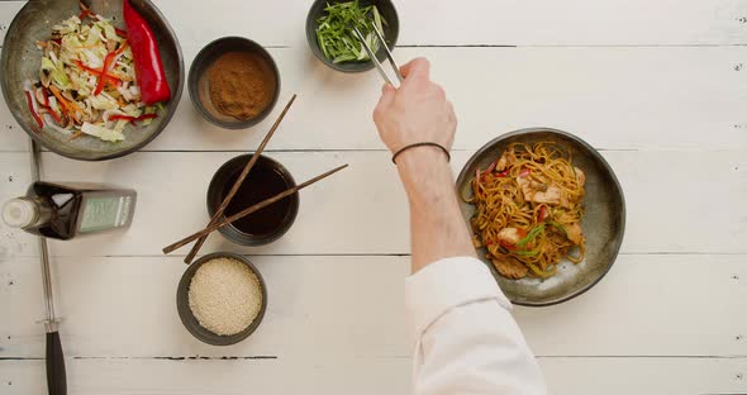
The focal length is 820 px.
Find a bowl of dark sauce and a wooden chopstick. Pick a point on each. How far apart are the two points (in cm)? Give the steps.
Bowl of dark sauce: pixel (252, 195), depth: about 95.9 cm
Wooden chopstick: pixel (248, 210), depth: about 92.1 cm
Difference across the image: about 1.7 cm
Depth difference = 95.9 - 92.1 = 3.8 cm
Distance = sqrt(difference across the image^2 + depth difference^2) = sqrt(1.7^2 + 3.8^2) = 4.2 cm
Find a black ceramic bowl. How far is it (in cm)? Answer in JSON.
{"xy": [591, 223], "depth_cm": 98.0}
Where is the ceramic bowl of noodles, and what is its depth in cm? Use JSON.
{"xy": [542, 214], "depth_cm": 95.0}
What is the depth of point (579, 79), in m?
1.01
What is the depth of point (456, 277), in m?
0.78
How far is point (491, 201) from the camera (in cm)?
95.4
